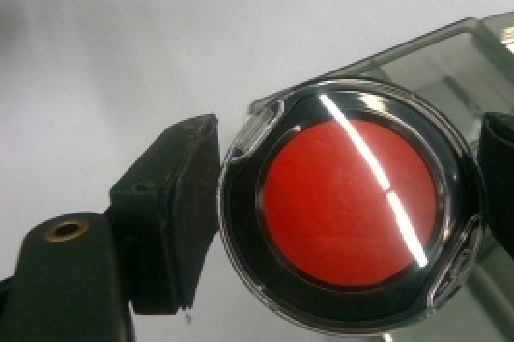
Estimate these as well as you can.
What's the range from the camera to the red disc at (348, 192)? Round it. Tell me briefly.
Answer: The red disc at (348, 192) has a depth from the camera of 9 centimeters.
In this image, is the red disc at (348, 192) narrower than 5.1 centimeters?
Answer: Yes.
